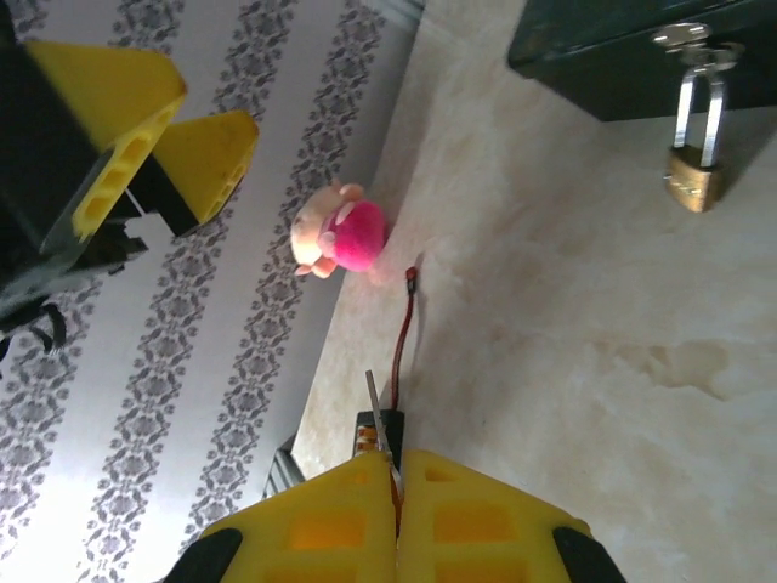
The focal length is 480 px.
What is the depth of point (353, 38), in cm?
72.9
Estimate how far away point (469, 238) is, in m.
0.44
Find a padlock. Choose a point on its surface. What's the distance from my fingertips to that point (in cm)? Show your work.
Where the fingertips would meet: pixel (392, 477), depth ≈ 9.3 cm
Padlock: pixel (695, 185), depth ≈ 24.0 cm
Forward = object depth − fingertip depth = 24.0 − 9.3 = 14.7 cm
Right of the fingertips ≈ 15.5 cm
Down from the fingertips ≈ -9.2 cm
Straight-line distance = √(forward² + right² + down²) = √(14.7² + 15.5² + (-9.2)²) = 23.3 cm
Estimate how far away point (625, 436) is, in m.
0.26
